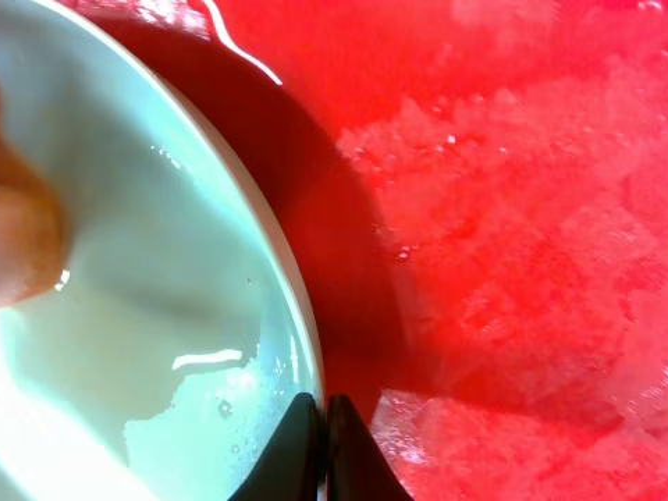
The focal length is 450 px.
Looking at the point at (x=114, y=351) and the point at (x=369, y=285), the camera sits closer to the point at (x=369, y=285).
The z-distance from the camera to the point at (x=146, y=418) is 13 centimetres.
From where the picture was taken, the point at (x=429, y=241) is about 9 centimetres away.
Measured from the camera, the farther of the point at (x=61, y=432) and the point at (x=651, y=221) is the point at (x=61, y=432).
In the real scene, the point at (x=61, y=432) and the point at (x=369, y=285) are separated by 12 centimetres, point to point.
